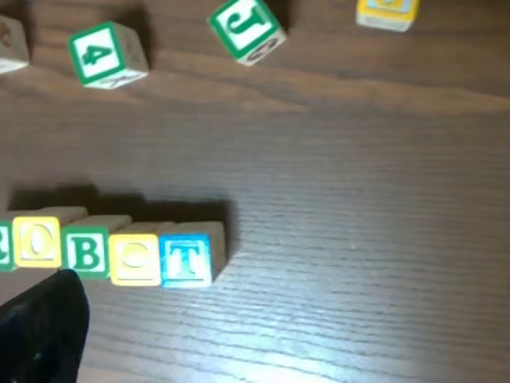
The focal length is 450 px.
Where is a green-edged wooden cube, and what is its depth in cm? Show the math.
Pixel: (243, 22)
Edge pixels: (224, 45), (269, 11)
Apparent span = √((269 - 224)² + (45 - 11)²) = 56 px
Physical span ≈ 3.1 cm
Distance from the camera = focal length × physical span / apparent span = 450 × 3.1 / 56 = 24.9 cm
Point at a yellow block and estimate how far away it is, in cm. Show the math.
Pixel: (135, 264)
Edge pixels: (135, 233), (135, 285)
Apparent span = 285 - 233 = 52 px
Physical span ≈ 3.0 cm
Distance from the camera = focal length × physical span / apparent span = 450 × 3.0 / 52 = 26.0 cm
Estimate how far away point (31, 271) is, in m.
0.298
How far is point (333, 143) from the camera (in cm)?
27.2
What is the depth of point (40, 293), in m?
0.082
